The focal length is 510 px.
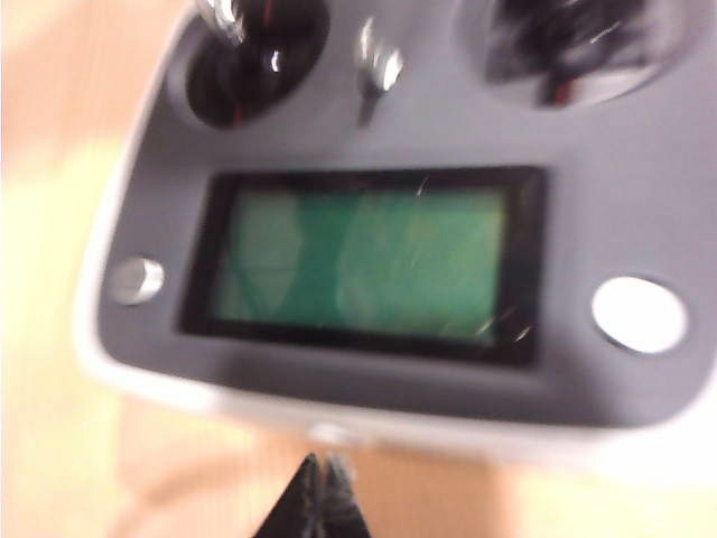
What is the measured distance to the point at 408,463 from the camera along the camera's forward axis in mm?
137

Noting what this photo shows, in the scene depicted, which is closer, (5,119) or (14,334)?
(14,334)

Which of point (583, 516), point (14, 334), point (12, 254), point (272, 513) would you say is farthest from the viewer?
point (12, 254)

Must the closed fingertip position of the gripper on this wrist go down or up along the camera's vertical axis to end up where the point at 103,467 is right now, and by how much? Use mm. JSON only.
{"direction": "down", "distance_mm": 27}

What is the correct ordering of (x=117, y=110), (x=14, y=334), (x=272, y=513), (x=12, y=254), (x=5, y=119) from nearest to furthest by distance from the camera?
1. (x=272, y=513)
2. (x=14, y=334)
3. (x=12, y=254)
4. (x=117, y=110)
5. (x=5, y=119)

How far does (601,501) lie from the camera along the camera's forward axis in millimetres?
118

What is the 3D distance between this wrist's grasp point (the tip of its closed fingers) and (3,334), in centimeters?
17.6

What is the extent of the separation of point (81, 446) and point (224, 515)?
0.061m

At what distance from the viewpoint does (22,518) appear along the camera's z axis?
16.3 centimetres

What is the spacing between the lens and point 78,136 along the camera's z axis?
0.838 ft

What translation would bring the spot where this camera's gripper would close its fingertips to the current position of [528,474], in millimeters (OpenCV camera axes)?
(49, 14, 31)

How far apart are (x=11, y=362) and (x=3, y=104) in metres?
0.180

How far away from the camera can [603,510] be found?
0.117 meters

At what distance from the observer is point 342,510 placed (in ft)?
0.261

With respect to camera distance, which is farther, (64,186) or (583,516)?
(64,186)

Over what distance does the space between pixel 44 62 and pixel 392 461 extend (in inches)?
12.33

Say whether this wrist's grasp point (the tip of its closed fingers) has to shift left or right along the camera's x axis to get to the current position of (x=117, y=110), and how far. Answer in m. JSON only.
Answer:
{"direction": "left", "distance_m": 0.115}

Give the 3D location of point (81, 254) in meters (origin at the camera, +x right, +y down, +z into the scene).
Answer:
(-0.118, -0.005, 0.214)

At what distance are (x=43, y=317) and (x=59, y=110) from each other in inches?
5.12

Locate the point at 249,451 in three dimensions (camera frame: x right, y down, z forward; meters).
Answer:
(-0.034, 0.054, 0.150)

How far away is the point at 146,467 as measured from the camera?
0.519 feet

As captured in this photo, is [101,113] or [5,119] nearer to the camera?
[101,113]

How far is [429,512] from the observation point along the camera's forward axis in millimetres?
129

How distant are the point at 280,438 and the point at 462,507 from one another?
2.14 inches

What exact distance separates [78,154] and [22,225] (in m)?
0.042

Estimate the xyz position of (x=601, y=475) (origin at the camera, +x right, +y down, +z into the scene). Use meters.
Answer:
(0.055, 0.049, 0.119)

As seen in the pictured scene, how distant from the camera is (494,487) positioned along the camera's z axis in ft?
0.417
